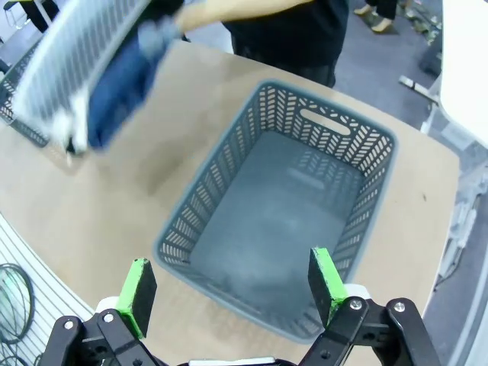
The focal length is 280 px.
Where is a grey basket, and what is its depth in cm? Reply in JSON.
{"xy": [287, 186], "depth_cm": 46.0}
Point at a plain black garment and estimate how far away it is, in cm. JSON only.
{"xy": [302, 36], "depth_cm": 57.8}
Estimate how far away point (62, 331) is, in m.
0.07
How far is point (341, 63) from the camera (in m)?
1.72
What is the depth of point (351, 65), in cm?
170.4
